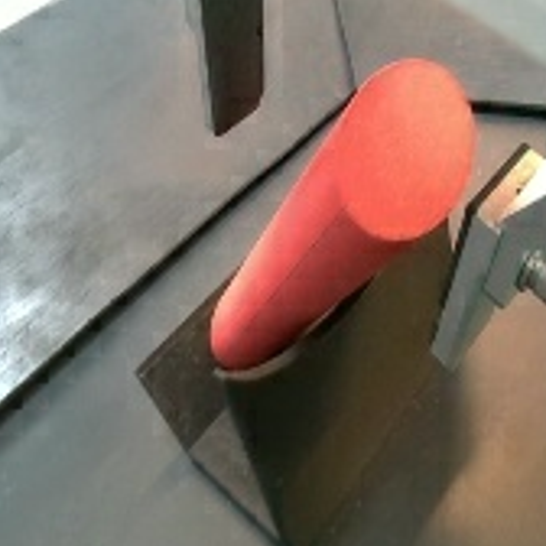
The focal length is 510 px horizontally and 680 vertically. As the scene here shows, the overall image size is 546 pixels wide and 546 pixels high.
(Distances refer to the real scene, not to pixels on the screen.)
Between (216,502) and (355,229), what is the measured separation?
0.14 metres

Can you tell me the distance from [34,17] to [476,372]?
40.7 cm

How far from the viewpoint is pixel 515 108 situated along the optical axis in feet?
1.20

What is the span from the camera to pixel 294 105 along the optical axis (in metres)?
0.47

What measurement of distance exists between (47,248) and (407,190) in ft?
1.02

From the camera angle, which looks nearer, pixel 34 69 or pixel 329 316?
pixel 329 316

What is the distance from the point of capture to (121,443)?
280mm

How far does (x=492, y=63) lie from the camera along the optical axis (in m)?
0.38

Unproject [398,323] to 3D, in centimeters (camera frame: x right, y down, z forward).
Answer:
(5.3, 1.6, 21.1)

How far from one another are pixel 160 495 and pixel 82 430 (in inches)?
3.20

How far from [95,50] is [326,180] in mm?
366

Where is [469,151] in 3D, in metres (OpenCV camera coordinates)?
(0.057, -0.026, 0.146)

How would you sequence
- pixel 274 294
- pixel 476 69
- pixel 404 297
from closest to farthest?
pixel 274 294, pixel 404 297, pixel 476 69

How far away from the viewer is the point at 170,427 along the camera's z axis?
25.0cm

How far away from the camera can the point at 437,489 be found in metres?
0.19

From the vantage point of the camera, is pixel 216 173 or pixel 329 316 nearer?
pixel 329 316

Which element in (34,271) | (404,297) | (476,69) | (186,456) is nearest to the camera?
(404,297)

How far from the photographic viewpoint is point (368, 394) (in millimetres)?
206

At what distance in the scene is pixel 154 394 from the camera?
25.0 centimetres

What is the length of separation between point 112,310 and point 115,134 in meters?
0.11

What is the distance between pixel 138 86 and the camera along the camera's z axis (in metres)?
0.44

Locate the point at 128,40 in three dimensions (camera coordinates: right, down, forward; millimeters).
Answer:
(-124, -150, 452)

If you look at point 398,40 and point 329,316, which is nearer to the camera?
point 329,316
